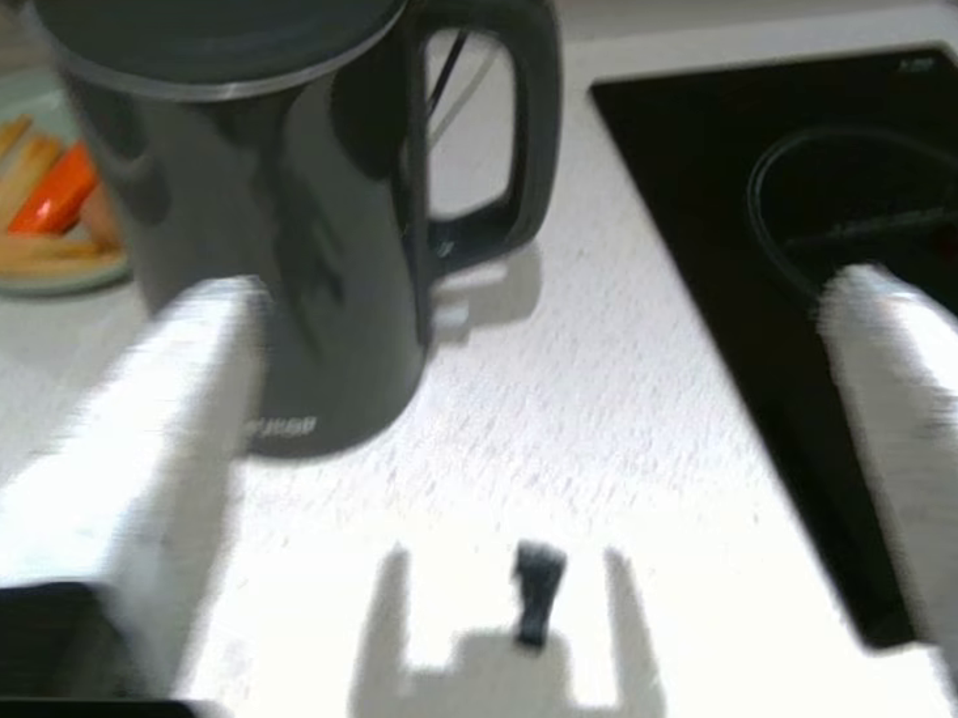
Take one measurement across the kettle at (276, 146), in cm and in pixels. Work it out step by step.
Physical span ≈ 17.8 cm
Endpoints: (121, 221), (555, 13)
Span in the image = √((555 - 121)² + (221 - 13)²) = 481 px
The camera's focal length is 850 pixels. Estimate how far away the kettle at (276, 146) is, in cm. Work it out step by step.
Depth = focal length · physical span / span in the image = 850 · 17.8 / 481 = 31.5 cm
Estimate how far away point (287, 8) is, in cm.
27.5
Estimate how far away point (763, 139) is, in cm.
60.7
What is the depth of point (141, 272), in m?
0.35
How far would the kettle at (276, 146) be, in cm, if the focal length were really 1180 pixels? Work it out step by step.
Depth = focal length · physical span / span in the image = 1180 · 17.8 / 481 = 43.7 cm
